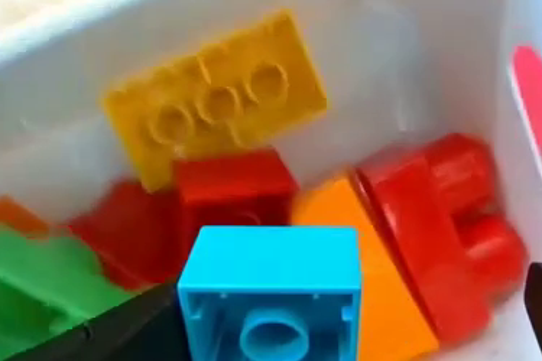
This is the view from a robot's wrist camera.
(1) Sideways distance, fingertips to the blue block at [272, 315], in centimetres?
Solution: left 2.1
